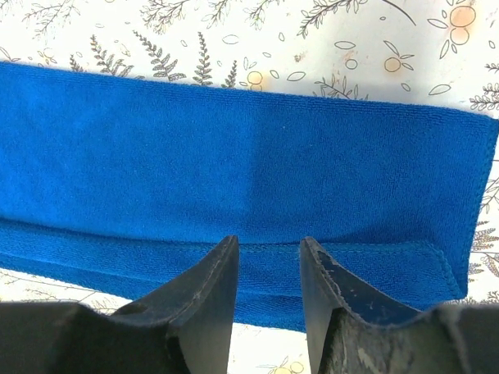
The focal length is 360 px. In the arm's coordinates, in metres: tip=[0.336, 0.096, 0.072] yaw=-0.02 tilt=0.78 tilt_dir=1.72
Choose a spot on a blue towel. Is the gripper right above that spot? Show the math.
Blue towel: pixel (94, 174)
Where the gripper would land: (288, 217)
Error right in the picture ≈ -0.127 m
Error up in the picture ≈ 0.025 m
Picture right, in the arm's axes = (cos(yaw), sin(yaw)) = (cos(-0.02), sin(-0.02)) = (1.000, -0.020)
Picture up, in the arm's axes = (-sin(yaw), cos(yaw)) = (0.020, 1.000)
Move = error right × picture right + error up × picture up = -0.127 × (1.000, -0.020) + 0.025 × (0.020, 1.000) = (-0.127, 0.028) m
Target = tip + move = (0.336, 0.096) + (-0.127, 0.028) = (0.209, 0.124) m
Length of the move = √((-0.127)² + 0.028²) = 0.130 m
Lined up (within 0.02 m)? 0.130 ≥ 0.02, so no
